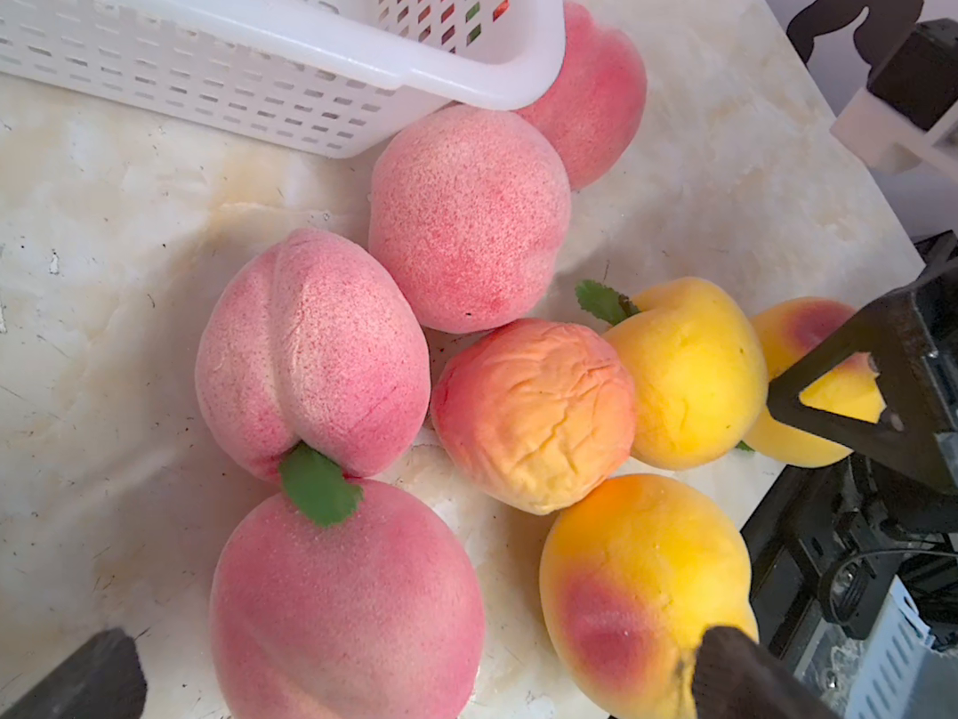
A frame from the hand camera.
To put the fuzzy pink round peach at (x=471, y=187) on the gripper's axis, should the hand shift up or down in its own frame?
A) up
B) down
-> A)
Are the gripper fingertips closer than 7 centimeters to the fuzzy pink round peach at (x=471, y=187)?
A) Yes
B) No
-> B)
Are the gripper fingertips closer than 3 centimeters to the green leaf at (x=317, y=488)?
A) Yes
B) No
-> B)
